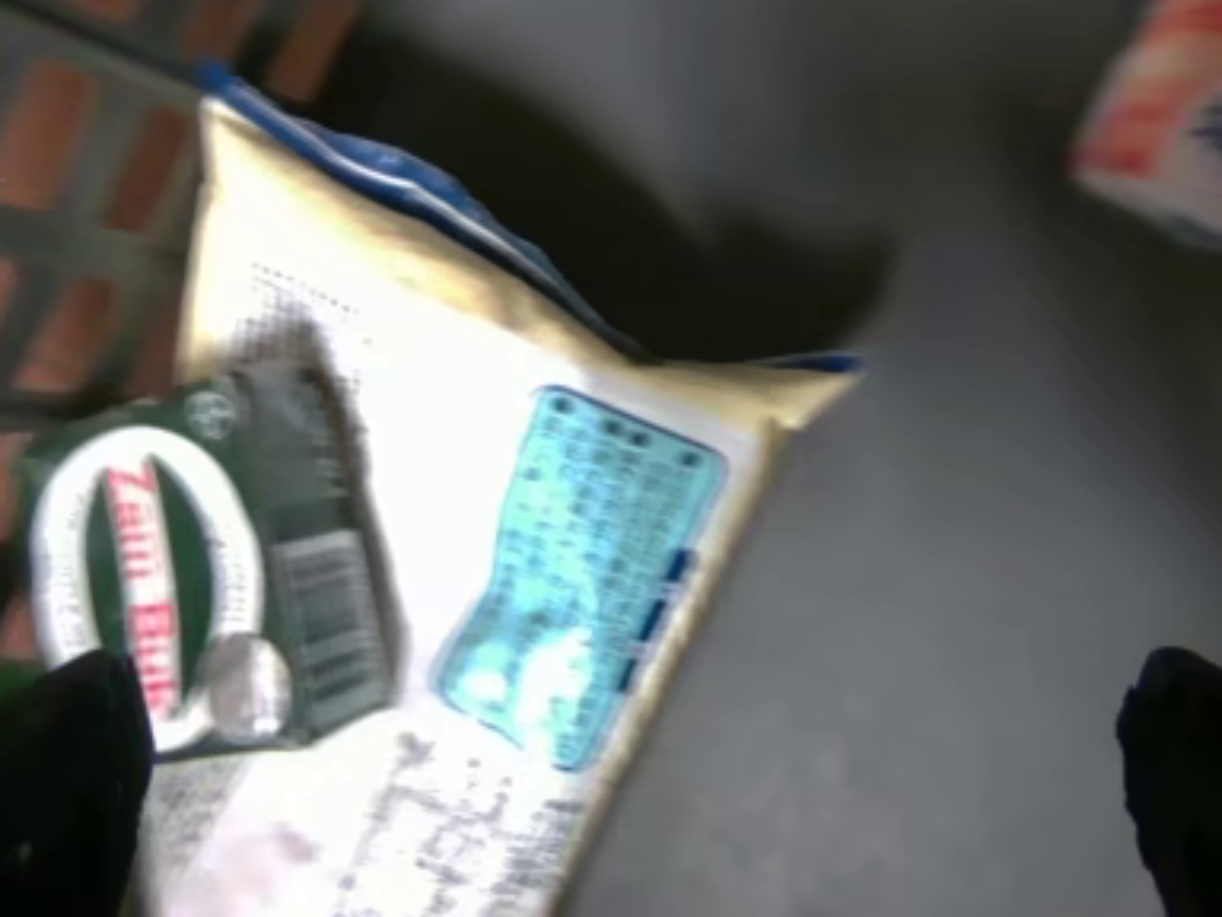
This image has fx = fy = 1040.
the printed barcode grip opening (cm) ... 1.3
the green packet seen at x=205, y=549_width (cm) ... 6.5
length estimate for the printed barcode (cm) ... 3.0
